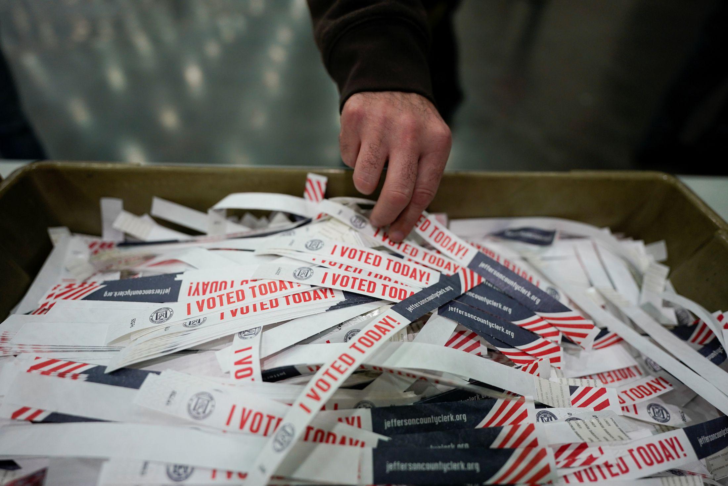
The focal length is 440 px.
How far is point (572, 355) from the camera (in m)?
0.40
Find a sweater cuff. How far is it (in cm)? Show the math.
Location: (380, 60)
Edges: (325, 60), (427, 60)
Size in pixels = 427 - 325 = 102 px
True size ≈ 9.5 cm
Depth = focal length · true size / size in pixels = 440 · 9.5 / 102 = 41.0 cm
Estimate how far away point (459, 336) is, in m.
0.38
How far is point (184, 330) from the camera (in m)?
0.35
